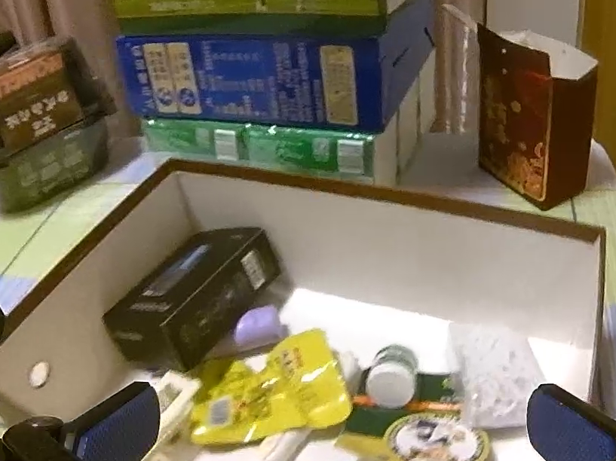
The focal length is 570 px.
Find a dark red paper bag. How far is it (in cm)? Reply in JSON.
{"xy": [533, 124], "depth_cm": 49.4}
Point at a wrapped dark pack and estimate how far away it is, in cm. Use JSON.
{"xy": [36, 124], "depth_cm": 57.0}
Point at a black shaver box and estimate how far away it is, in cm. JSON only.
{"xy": [194, 294], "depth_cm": 39.0}
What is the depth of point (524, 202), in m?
0.560
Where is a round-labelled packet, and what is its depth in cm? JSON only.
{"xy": [432, 439], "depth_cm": 33.8}
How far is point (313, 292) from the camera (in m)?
0.482
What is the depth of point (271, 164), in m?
0.535
